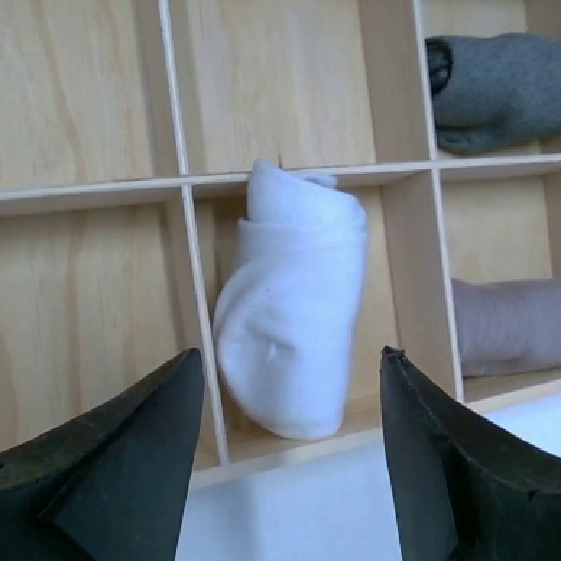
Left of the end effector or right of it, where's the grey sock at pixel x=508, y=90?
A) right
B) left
A
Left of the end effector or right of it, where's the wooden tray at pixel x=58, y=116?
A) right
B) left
B
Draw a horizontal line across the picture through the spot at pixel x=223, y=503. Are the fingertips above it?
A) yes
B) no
A
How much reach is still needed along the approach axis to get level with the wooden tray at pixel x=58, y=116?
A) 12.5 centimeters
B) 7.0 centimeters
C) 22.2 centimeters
A
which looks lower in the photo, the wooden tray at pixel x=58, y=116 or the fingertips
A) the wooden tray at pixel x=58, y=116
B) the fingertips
B
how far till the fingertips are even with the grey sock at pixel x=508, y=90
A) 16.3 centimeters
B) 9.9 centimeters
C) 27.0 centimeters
A
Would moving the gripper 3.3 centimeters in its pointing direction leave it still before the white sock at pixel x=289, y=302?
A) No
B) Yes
B
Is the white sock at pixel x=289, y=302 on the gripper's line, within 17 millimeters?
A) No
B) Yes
A
